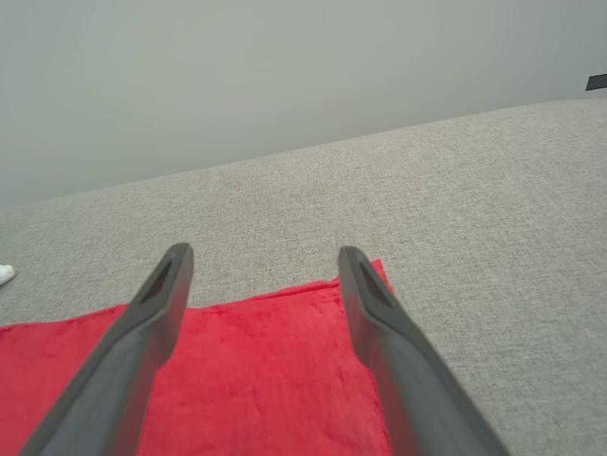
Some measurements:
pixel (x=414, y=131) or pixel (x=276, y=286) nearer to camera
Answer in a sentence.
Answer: The closer one is pixel (x=276, y=286).
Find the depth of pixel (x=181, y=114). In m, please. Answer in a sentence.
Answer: Pixel (x=181, y=114) sits about 0.504 m away.
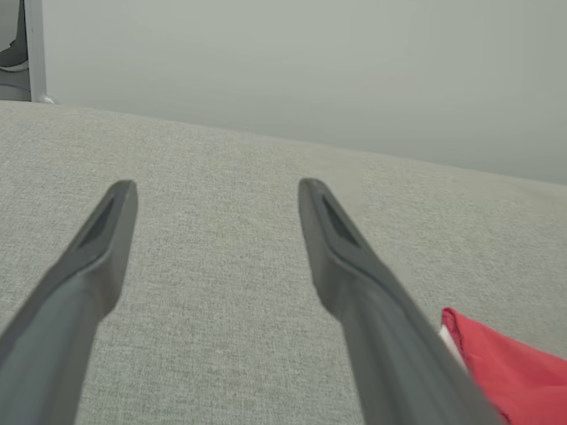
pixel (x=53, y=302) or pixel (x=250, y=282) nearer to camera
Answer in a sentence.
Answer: The closer one is pixel (x=53, y=302).
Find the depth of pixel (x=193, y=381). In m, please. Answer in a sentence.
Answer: Pixel (x=193, y=381) sits about 0.204 m away.
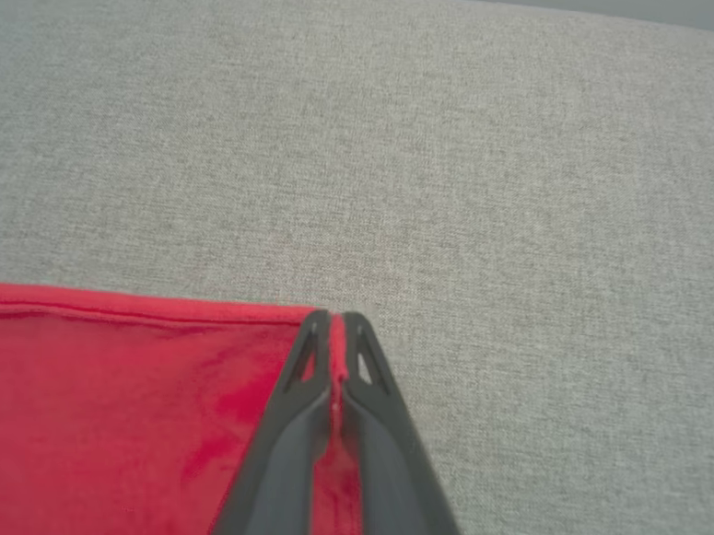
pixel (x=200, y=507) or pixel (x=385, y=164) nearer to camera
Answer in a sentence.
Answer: The closer one is pixel (x=200, y=507).
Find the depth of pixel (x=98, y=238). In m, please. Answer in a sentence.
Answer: Pixel (x=98, y=238) sits about 0.164 m away.
